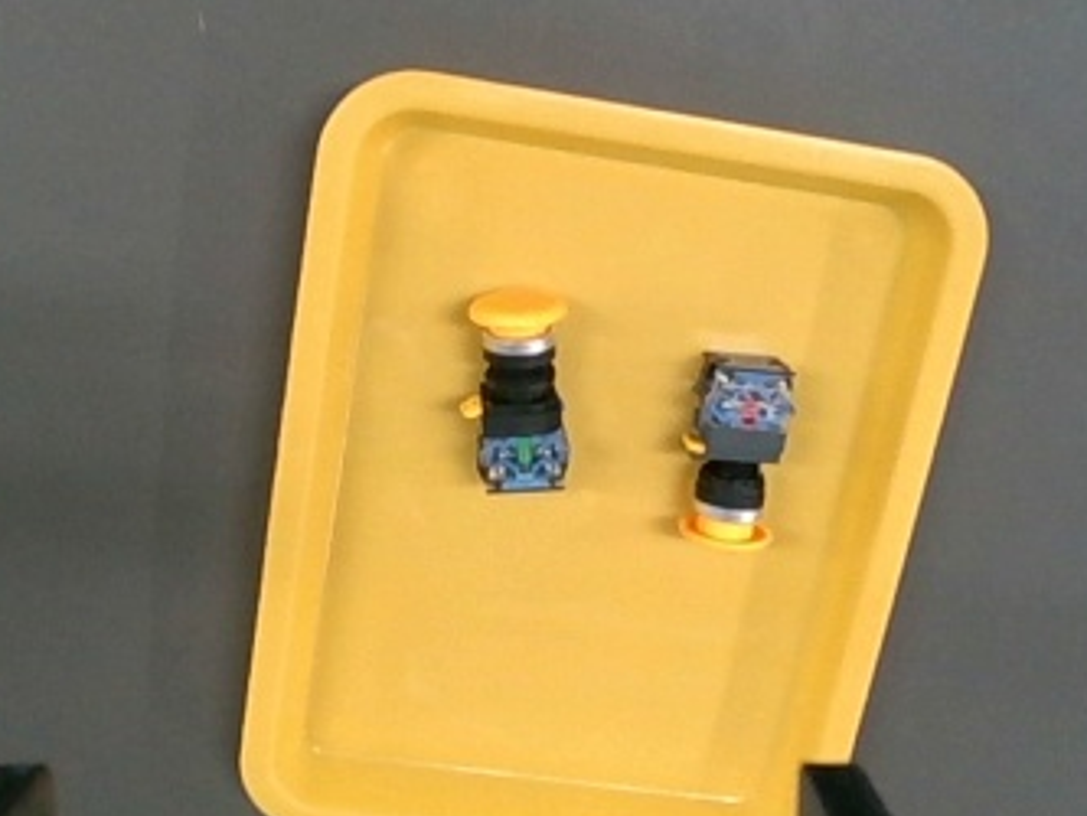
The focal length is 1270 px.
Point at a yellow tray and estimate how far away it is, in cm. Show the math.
Location: (517, 677)
Edge pixels: (281, 438), (906, 542)
Size in pixels = sqrt((906 - 281)^2 + (542 - 438)^2) = 634 px
Actual size: about 26.4 cm
Depth = focal length * actual size / size in pixels = 1270 * 26.4 / 634 = 52.9 cm
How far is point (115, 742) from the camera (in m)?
0.571
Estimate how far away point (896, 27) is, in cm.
50.2
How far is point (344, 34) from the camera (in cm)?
49.3
